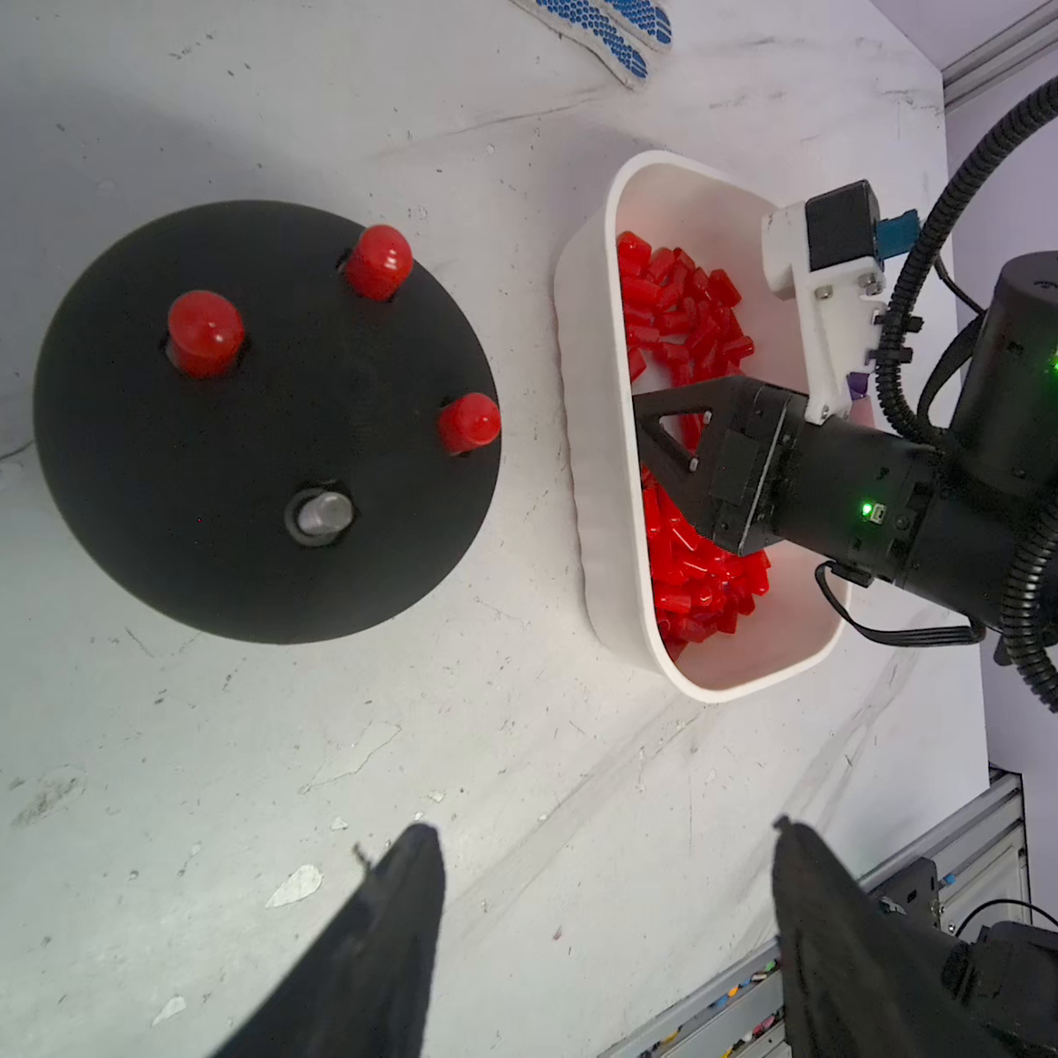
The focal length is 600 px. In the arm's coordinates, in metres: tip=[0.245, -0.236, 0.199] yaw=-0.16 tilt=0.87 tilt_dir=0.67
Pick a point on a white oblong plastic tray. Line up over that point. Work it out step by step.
White oblong plastic tray: at (681, 204)
Going straight down, the gripper lands at: (334, 708)
Gap right in the picture ≈ 0.148 m
Gap up in the picture ≈ 0.237 m
Picture right, in the arm's axes = (cos(yaw), sin(yaw)) = (cos(-0.16), sin(-0.16)) = (0.987, -0.159)
Picture up, in the arm's axes = (-sin(yaw), cos(yaw)) = (0.159, 0.987)
Move = gap right · picture right + gap up · picture up = 0.148 · (0.987, -0.159) + 0.237 · (0.159, 0.987) = (0.184, 0.210) m
Goal = tip + move = (0.245, -0.236) + (0.184, 0.210) = (0.429, -0.026) m
Distance to move = √(0.184² + 0.210²) = 0.279 m
Lined up before the move (within 0.02 m)? 0.279 ≥ 0.02, so no
